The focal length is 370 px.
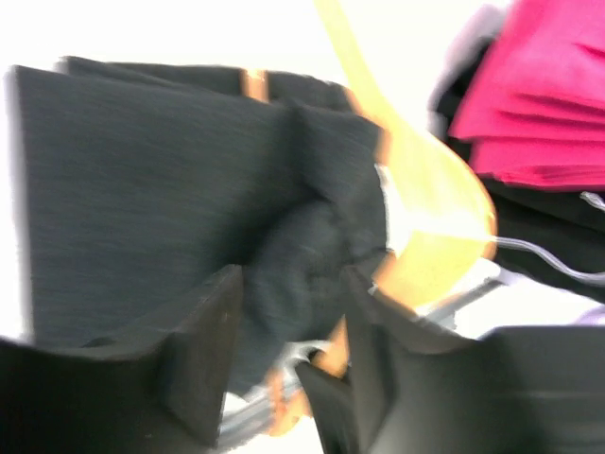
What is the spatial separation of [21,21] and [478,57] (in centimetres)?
46.7

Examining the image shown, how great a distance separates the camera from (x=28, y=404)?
0.04 m

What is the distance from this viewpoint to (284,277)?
0.743 ft

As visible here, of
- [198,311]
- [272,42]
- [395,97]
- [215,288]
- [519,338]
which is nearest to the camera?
[519,338]

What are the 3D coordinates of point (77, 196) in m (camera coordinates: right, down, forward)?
(-0.110, -0.017, 0.178)

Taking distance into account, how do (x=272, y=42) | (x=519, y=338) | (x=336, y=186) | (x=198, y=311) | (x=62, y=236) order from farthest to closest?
(x=272, y=42) → (x=336, y=186) → (x=62, y=236) → (x=198, y=311) → (x=519, y=338)

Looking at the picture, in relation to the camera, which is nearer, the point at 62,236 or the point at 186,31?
the point at 62,236

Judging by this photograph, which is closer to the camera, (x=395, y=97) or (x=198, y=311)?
(x=198, y=311)

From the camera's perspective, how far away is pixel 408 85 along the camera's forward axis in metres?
0.39

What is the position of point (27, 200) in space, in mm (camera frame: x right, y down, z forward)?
(-130, -15, 171)

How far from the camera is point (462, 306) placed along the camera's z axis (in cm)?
62.8

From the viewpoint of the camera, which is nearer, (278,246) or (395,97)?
(278,246)

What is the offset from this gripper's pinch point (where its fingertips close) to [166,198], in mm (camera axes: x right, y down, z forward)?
(-68, -35, 48)

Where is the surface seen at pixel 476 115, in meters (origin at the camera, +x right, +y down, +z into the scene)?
(0.181, -0.123, 0.387)

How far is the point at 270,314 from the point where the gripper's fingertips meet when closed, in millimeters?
89

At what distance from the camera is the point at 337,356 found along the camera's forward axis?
27.4cm

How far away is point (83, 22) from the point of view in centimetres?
19.6

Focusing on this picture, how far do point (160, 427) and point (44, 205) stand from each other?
15.3 cm

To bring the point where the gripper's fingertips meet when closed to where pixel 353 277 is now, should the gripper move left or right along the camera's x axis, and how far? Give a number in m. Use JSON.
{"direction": "right", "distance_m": 0.022}

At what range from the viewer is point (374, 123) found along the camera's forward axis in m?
0.21

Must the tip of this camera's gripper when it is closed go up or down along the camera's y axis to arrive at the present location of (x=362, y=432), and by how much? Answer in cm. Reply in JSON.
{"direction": "down", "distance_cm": 3.5}

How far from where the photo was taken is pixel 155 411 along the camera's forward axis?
6.0 cm

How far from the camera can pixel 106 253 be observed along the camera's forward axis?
0.19 metres

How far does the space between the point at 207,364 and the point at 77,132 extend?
139 mm

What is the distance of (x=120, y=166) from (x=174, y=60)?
90 mm

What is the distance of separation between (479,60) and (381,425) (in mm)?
503
